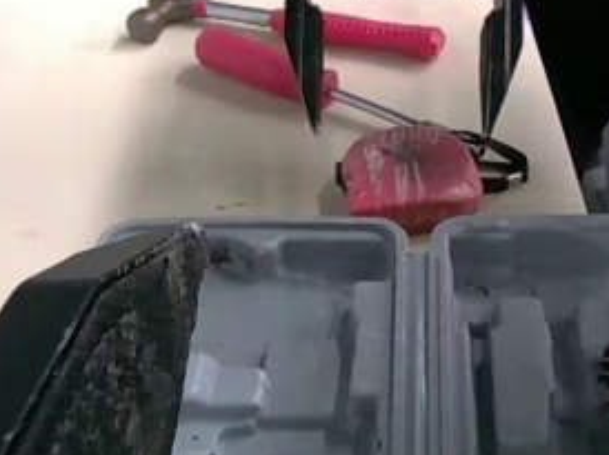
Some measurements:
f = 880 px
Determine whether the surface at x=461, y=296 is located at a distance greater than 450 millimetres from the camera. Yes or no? No
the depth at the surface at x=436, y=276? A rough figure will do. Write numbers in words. Three hundred eight millimetres
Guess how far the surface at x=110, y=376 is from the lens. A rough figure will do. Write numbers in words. Seventy-seven millimetres
